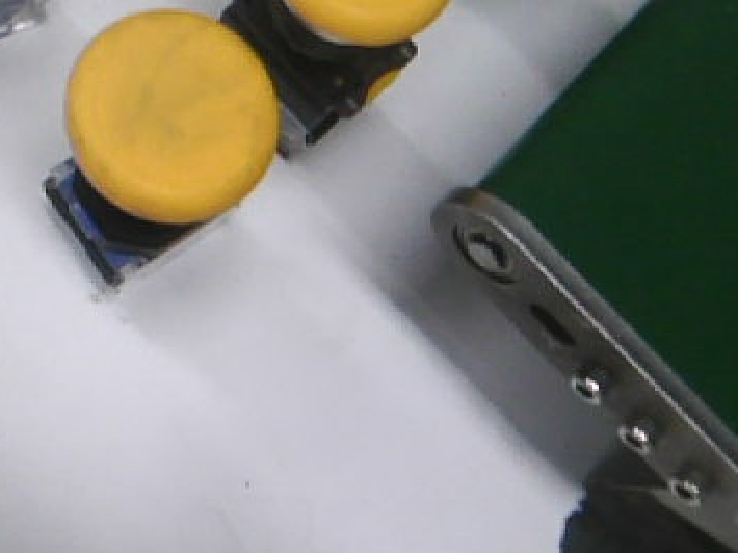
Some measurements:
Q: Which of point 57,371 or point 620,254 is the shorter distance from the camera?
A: point 620,254
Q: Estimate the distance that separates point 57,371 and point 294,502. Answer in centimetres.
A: 6.5 cm
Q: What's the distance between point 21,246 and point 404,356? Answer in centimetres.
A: 9.8 cm
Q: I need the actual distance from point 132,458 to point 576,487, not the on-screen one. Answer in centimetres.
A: 11.5 cm
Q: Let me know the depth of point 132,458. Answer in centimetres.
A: 23.6 cm
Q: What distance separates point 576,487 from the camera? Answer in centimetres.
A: 26.8 cm
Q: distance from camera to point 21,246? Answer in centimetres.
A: 23.8 cm
